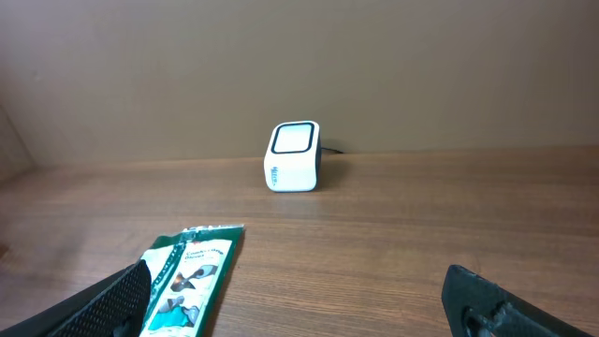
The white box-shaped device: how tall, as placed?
3.4 inches
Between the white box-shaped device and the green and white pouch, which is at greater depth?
the white box-shaped device
